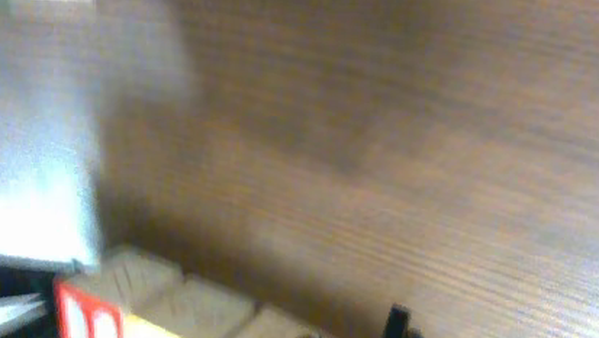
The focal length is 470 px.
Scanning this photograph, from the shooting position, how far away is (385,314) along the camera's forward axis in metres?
0.13

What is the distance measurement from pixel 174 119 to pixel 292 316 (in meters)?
0.07

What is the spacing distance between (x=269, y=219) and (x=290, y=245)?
0.034 feet

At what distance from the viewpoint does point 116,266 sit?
16.2 cm

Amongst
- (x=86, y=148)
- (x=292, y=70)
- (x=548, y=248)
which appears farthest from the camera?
(x=86, y=148)

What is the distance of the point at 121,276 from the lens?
6.17 inches

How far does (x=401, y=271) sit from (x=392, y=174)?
28 millimetres

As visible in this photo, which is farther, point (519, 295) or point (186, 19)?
point (186, 19)

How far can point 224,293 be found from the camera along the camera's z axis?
156 millimetres

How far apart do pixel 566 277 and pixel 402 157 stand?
0.05 m

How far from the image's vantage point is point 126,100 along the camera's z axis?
0.16 meters

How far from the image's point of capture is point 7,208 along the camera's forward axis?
20.8cm

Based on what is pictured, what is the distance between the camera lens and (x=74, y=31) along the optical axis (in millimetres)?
164

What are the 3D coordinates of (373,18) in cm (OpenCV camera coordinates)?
(1.8, -3.7, 11.6)

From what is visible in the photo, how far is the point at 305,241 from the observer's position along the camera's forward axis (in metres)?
0.14

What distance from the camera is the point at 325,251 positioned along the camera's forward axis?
0.14 m

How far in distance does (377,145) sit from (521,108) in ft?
0.12

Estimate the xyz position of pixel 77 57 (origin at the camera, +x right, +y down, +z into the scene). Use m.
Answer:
(-0.075, -0.038, 0.167)

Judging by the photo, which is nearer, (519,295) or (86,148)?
(519,295)

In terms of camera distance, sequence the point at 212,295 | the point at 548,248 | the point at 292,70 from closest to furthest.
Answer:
the point at 548,248, the point at 292,70, the point at 212,295

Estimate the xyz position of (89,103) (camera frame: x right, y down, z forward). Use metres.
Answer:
(-0.073, -0.023, 0.169)

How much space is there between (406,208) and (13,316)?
137mm
